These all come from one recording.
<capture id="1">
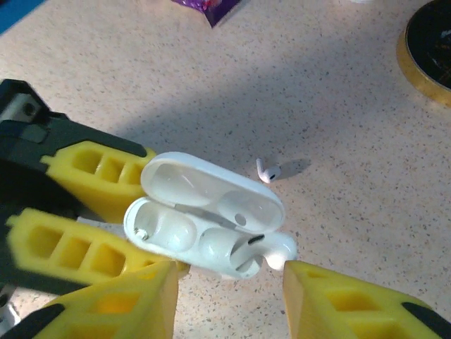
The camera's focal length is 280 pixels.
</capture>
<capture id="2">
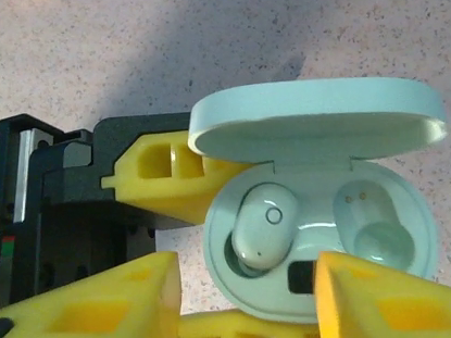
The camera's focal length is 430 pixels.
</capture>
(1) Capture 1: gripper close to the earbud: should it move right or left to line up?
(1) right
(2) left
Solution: 1
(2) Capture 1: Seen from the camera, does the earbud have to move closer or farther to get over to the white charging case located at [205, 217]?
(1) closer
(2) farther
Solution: 1
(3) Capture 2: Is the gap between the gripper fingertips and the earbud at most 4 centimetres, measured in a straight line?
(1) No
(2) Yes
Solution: 2
